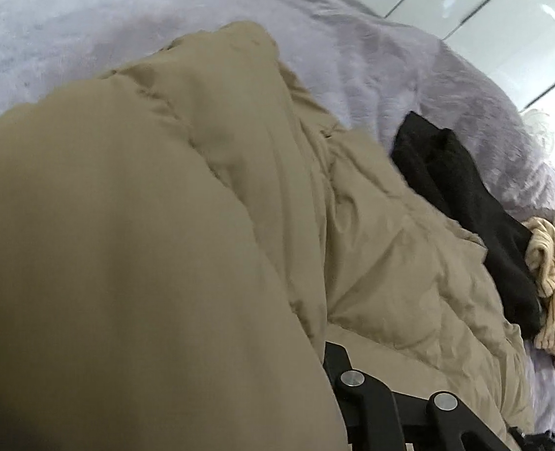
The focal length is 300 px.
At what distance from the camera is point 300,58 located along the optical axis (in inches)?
15.67

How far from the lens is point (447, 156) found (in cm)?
39.6

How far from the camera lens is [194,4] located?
1.075 feet

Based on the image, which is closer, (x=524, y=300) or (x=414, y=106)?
(x=524, y=300)

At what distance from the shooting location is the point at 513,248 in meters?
0.460

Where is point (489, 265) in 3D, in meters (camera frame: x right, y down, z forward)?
(0.347, 0.060, 0.405)

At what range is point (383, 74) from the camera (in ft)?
1.760

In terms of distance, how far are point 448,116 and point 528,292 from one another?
1.493 feet

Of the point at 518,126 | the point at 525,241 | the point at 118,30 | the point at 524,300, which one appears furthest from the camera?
the point at 518,126

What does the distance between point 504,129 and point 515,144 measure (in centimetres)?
5.0

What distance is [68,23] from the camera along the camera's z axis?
19.5 centimetres

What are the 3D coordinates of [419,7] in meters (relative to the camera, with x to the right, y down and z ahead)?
(0.856, -1.337, 1.335)

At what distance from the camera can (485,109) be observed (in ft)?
1.956

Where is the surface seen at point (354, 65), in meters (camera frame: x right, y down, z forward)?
(0.144, -0.299, 0.497)

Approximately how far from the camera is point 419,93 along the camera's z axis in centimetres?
62.5

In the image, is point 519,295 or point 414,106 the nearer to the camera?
point 519,295

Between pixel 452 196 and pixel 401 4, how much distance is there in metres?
1.705

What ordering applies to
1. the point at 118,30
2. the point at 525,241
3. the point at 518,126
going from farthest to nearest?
the point at 518,126 → the point at 525,241 → the point at 118,30

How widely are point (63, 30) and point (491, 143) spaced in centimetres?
85.0

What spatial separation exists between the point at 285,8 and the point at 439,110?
434 millimetres

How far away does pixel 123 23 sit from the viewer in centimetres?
23.6

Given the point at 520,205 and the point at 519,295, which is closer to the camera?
the point at 519,295

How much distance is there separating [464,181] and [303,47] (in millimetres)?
328
